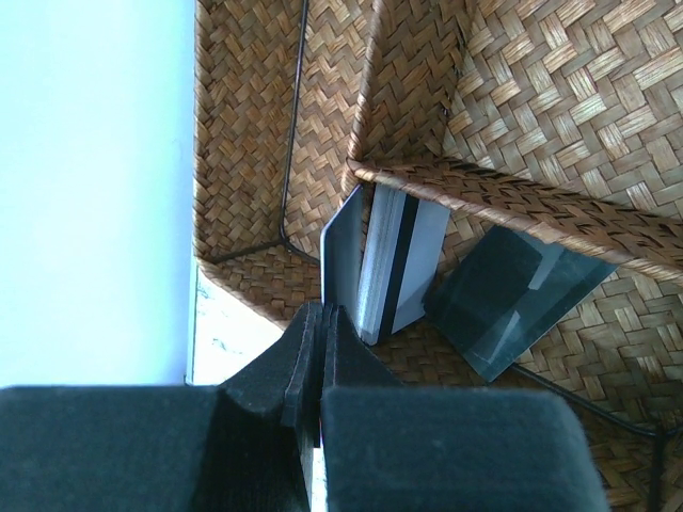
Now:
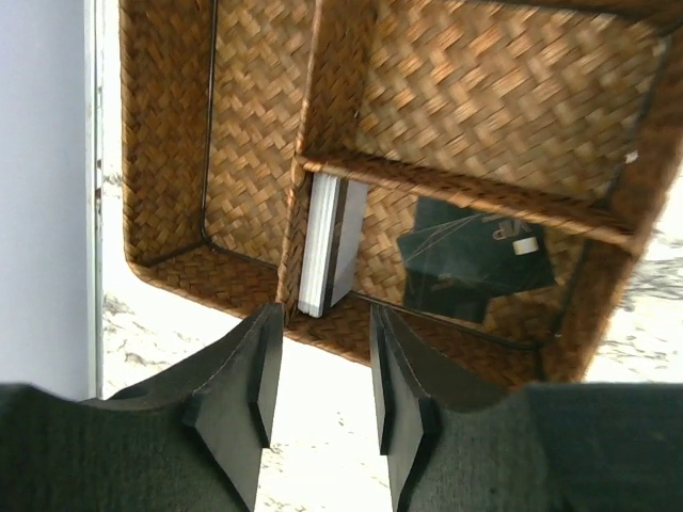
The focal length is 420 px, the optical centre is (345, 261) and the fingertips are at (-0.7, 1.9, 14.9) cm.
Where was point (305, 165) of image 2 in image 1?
[357, 172]
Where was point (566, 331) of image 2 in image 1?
out of view
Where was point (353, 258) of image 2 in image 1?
[428, 281]
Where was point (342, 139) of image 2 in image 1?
[423, 140]
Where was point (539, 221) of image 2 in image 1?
[666, 277]
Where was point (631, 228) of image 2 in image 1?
out of view
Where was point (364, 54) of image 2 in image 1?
[460, 37]
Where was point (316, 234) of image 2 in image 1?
[373, 251]
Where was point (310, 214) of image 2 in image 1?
[369, 228]
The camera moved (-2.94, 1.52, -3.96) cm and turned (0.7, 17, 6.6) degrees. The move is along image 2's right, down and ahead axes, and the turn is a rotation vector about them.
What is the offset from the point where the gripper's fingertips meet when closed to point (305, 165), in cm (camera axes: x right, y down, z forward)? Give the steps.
Same point in image 1: (357, 172)
Lens distortion: small
Without the rotation = (357, 172) rotated by (-0.7, -17, -6.6) degrees = (219, 180)
Shift in x = 219 - 305 = -86 px
Pixels from centre = 219 - 345 = -126 px
Depth = (focal length * move right - pixels from centre * move ahead) / shift = (420 * (-2.94) - (-126) * (-3.96)) / (-86) = (-1234.8 - 498.96) / (-86) = -1733.76 / (-86) = 20.2 cm
Right of the camera = (x - centre x) * depth / focal length = (305 - 345) * 20.2 / 420 = -1.9 cm
Down from the camera = (y - centre y) * depth / focal length = (165 - 261) * 20.2 / 420 = -4.6 cm
From the fingertips = (right, down, depth) - fingertips = (-1.9, -4.6, 20.2) - (-0.7, 1.9, 14.9) = (-1.2, -6.5, 5.3) cm
Would the fingertips close on that exact spot? no
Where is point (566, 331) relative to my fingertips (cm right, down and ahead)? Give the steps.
Same point in image 1: out of view, so can't triangulate
Depth by eye ~ 23.2 cm
Right of the camera = (x - centre x) * depth / focal length = (566 - 345) * 23.2 / 420 = 12.2 cm
Down from the camera = (y - centre y) * depth / focal length = (331 - 261) * 23.2 / 420 = 3.9 cm
From the fingertips = (right, down, depth) - fingertips = (12.2, 3.9, 23.2) - (-0.7, 1.9, 14.9) = (12.9, 2.0, 8.3) cm
Would the fingertips close on that exact spot? no
